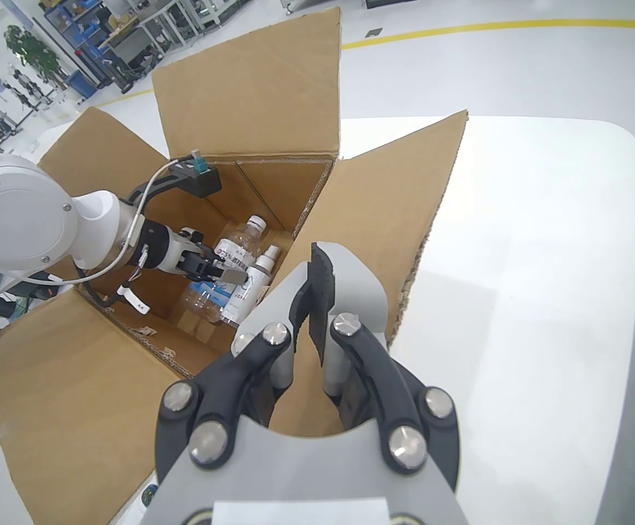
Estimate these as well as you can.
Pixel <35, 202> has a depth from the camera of 0.175 m.
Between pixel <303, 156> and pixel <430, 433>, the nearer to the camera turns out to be pixel <430, 433>.
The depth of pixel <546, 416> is 0.224 m.
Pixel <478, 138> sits 0.398 m from the camera.
